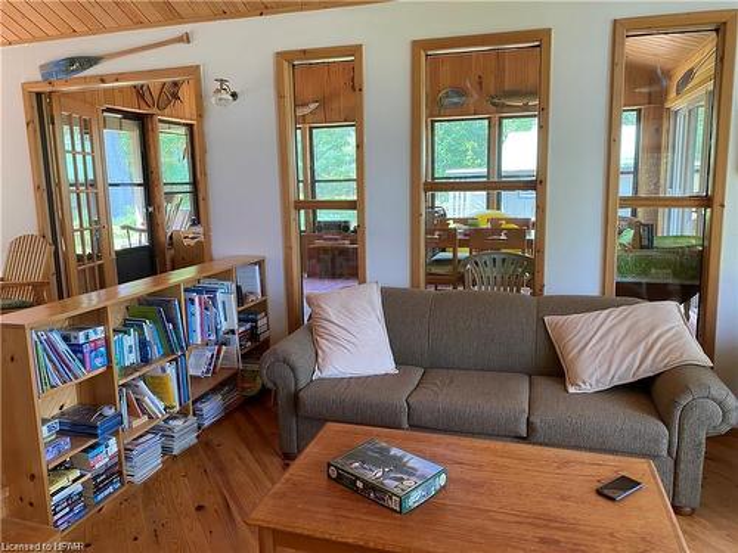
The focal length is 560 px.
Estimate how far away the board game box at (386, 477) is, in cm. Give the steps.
Edge pixels: (338, 456), (433, 496)
True size ≈ 31.5 cm
Size in the image = √((433 - 338)² + (496 - 456)²) = 103 px
Distance = focal length · true size / size in the image = 560 · 31.5 / 103 = 171.3 cm
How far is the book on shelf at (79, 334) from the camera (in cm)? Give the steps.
Edge pixels: (61, 337), (105, 330)
True size ≈ 18.7 cm
Size in the image = √((105 - 61)² + (337 - 330)²) = 45 px
Distance = focal length · true size / size in the image = 560 · 18.7 / 45 = 232.7 cm
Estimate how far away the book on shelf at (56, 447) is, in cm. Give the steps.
Edge pixels: (44, 455), (70, 438)
True size ≈ 12.5 cm
Size in the image = √((70 - 44)² + (455 - 438)²) = 31 px
Distance = focal length · true size / size in the image = 560 · 12.5 / 31 = 225.8 cm
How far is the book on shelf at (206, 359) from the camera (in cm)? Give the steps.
Edge pixels: (188, 359), (221, 359)
True size ≈ 19.7 cm
Size in the image = 221 - 188 = 33 px
Distance = focal length · true size / size in the image = 560 · 19.7 / 33 = 334.3 cm
